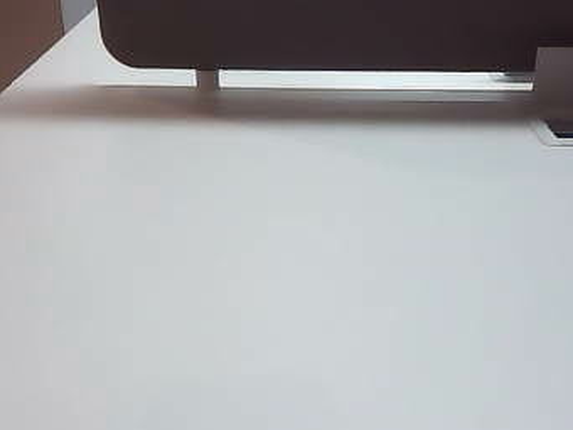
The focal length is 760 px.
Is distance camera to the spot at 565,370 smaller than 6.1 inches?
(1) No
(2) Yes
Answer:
1
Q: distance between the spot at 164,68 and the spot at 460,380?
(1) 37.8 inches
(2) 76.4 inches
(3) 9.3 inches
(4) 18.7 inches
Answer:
4
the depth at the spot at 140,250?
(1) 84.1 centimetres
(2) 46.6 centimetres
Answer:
2
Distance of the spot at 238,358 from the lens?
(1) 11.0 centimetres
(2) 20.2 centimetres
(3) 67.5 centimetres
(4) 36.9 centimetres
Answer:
4
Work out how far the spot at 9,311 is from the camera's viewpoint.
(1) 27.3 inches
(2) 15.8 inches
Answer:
2
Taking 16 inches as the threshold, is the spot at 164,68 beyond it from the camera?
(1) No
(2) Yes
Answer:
2
